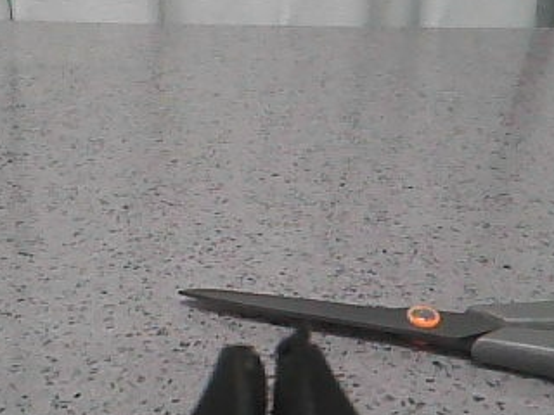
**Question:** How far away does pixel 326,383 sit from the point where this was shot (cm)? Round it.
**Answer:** Maybe 10 cm.

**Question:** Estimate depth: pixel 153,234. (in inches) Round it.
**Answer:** It's roughly 13 in from the lens.

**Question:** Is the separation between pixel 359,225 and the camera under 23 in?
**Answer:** yes

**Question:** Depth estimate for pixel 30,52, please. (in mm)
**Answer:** I'd estimate 538 mm.

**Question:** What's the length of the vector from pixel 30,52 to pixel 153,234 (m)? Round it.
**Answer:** They're about 0.25 m apart.

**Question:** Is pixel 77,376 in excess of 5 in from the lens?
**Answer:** yes

